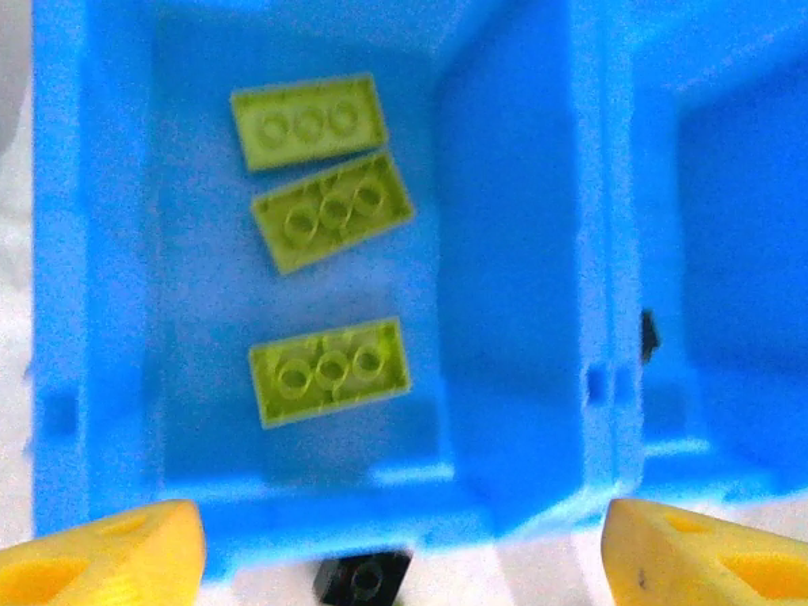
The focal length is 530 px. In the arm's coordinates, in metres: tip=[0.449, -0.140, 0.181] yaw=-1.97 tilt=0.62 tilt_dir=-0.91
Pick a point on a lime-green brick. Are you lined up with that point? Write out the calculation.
Lime-green brick: at (313, 217)
Where the gripper would land, going straight down: (286, 431)
Offset right in the picture ≈ 0.007 m
Offset up in the picture ≈ 0.091 m
Picture right, in the arm's axes = (cos(yaw), sin(yaw)) = (cos(-1.97), sin(-1.97)) = (-0.389, -0.921)
Picture up, in the arm's axes = (-sin(yaw), cos(yaw)) = (0.921, -0.389)
Move = offset right × picture right + offset up × picture up = 0.007 × (-0.389, -0.921) + 0.091 × (0.921, -0.389) = (0.081, -0.042) m
Target = tip + move = (0.449, -0.140) + (0.081, -0.042) = (0.530, -0.182) m
Distance to move = √(0.081² + (-0.042)²) = 0.091 m
Lined up (within 0.02 m)? 0.091 ≥ 0.02, so no
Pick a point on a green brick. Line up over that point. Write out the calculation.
Green brick: at (319, 373)
Where the gripper would land, going straight down: (286, 431)
Offset right in the picture ≈ 0.011 m
Offset up in the picture ≈ 0.026 m
Picture right, in the arm's axes = (cos(yaw), sin(yaw)) = (cos(-1.97), sin(-1.97)) = (-0.389, -0.921)
Picture up, in the arm's axes = (-sin(yaw), cos(yaw)) = (0.921, -0.389)
Move = offset right × picture right + offset up × picture up = 0.011 × (-0.389, -0.921) + 0.026 × (0.921, -0.389) = (0.020, -0.020) m
Target = tip + move = (0.449, -0.140) + (0.020, -0.020) = (0.469, -0.160) m
Distance to move = √(0.020² + (-0.020)²) = 0.028 m
Lined up already (within 0.02 m)? 0.028 ≥ 0.02, so no
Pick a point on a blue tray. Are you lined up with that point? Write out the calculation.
Blue tray: at (612, 159)
Where the gripper would land, going straight down: (286, 431)
Offset right in the picture ≈ 0.083 m
Offset up in the picture ≈ 0.091 m
Picture right, in the arm's axes = (cos(yaw), sin(yaw)) = (cos(-1.97), sin(-1.97)) = (-0.389, -0.921)
Picture up, in the arm's axes = (-sin(yaw), cos(yaw)) = (0.921, -0.389)
Move = offset right × picture right + offset up × picture up = 0.083 × (-0.389, -0.921) + 0.091 × (0.921, -0.389) = (0.052, -0.112) m
Target = tip + move = (0.449, -0.140) + (0.052, -0.112) = (0.501, -0.252) m
Distance to move = √(0.052² + (-0.112)²) = 0.123 m
Lined up (within 0.02 m)? 0.123 ≥ 0.02, so no
